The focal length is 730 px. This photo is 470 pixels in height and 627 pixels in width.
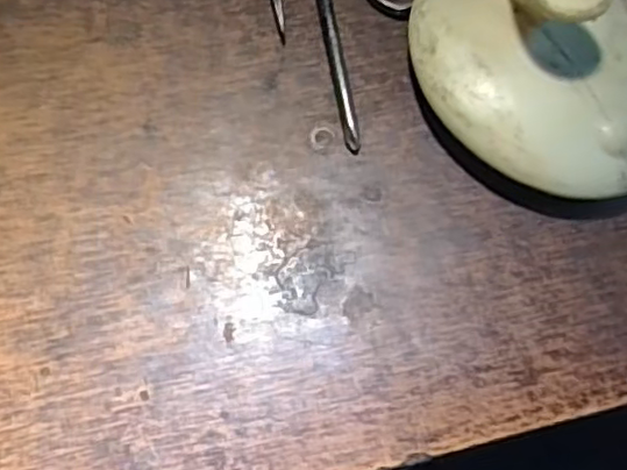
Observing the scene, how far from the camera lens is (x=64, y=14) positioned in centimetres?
24.6

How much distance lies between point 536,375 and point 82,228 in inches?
5.44

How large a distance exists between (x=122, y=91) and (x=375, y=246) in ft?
0.319

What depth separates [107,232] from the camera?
218 millimetres

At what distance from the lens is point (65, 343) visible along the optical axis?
8.12 inches

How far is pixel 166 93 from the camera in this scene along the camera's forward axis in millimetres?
236

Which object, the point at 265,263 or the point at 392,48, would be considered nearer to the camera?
the point at 265,263

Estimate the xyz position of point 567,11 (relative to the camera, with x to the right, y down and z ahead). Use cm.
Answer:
(6.9, -6.1, 19.8)

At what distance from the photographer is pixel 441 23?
0.227 m

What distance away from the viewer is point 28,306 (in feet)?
0.688

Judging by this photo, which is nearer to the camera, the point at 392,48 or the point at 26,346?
the point at 26,346

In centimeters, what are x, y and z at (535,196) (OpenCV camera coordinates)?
(6.6, -1.2, 22.0)

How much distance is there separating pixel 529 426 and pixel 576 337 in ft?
0.093

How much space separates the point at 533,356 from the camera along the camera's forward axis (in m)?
0.207

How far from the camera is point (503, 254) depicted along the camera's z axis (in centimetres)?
21.8

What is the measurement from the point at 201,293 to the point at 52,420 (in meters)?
0.053

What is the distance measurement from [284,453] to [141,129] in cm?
10.9

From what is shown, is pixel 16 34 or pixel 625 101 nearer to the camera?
pixel 625 101

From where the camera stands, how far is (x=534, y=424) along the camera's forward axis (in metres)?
0.201

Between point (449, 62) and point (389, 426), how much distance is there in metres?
0.108

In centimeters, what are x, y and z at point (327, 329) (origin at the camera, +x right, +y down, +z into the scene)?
(0.4, 2.7, 20.9)
